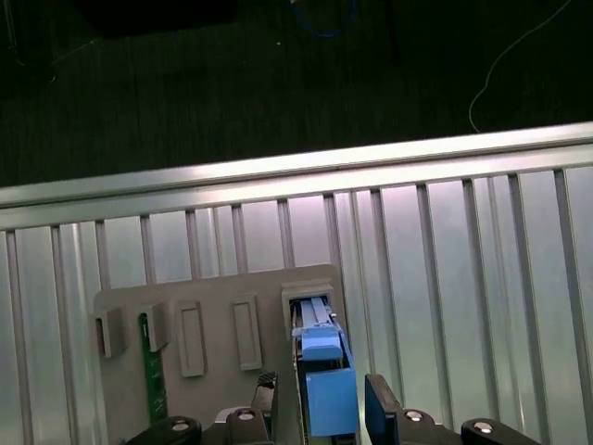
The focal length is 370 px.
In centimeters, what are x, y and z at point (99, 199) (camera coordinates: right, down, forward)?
(-16.9, -2.3, 31.2)

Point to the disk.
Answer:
(326, 390)

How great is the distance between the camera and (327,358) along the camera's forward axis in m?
0.155

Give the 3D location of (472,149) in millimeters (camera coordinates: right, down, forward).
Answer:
(149, -66, 310)

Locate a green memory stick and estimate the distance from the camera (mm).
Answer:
(153, 390), 284 mm

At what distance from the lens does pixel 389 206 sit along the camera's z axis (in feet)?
1.026

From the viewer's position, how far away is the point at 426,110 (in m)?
1.112

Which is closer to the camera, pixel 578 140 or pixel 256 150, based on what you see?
pixel 578 140

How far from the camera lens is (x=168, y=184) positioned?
1.021ft

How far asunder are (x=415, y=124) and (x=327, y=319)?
103.6cm

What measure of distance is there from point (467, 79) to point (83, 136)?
3.904ft

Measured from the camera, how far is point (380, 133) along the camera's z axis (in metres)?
1.107

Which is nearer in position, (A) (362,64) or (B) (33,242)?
(B) (33,242)

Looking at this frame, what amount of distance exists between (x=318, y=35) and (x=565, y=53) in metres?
0.771

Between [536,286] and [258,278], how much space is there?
0.236m

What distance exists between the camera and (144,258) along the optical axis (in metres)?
0.311

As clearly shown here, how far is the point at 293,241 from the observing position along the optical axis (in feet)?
1.022

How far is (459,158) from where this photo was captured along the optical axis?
314 mm
